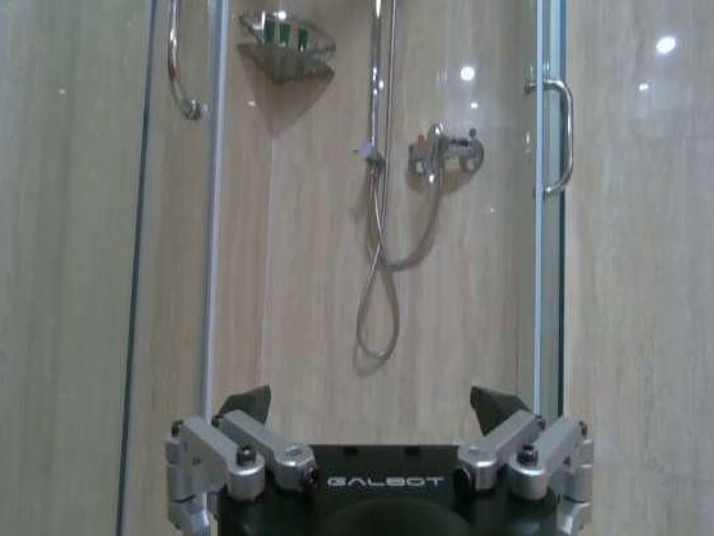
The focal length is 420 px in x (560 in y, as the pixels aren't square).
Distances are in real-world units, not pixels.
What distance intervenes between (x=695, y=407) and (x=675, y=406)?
3.6 centimetres

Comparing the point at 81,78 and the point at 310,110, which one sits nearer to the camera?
the point at 81,78

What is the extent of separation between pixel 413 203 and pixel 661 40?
2.183 feet

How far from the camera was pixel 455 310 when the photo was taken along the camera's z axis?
1136mm

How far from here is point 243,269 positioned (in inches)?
48.80

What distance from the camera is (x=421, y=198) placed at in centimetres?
119.0

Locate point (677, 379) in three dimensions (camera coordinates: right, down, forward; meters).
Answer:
(0.730, 0.190, 0.963)

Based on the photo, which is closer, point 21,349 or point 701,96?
point 21,349

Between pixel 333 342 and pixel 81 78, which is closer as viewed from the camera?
pixel 81 78

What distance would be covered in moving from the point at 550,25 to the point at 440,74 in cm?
49.9

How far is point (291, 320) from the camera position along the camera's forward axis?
4.267ft

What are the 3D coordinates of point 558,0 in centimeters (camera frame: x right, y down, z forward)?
(34.8, -34.7, 72.1)

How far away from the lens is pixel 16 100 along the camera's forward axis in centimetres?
63.9

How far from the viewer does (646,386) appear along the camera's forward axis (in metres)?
0.983

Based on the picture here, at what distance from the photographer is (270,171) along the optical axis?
1.357 meters

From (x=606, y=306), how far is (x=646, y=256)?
0.412ft

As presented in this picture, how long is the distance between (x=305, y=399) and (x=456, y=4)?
97.2 centimetres

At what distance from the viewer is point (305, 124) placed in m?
1.326

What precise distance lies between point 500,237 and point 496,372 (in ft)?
0.871

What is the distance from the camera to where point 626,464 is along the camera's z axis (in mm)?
984

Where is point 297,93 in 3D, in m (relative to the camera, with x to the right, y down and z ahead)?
(-0.193, -0.422, 1.339)

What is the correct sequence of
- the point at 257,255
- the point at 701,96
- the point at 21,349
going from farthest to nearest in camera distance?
1. the point at 257,255
2. the point at 701,96
3. the point at 21,349

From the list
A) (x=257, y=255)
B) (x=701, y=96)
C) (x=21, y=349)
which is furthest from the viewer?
(x=257, y=255)
